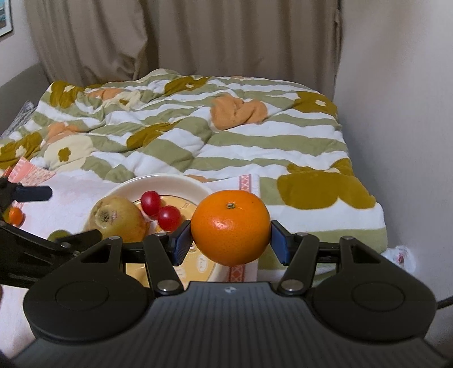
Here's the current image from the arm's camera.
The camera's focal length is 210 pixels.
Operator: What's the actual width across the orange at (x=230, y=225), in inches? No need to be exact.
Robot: 2in.
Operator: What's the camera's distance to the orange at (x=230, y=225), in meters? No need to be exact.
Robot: 0.12m.
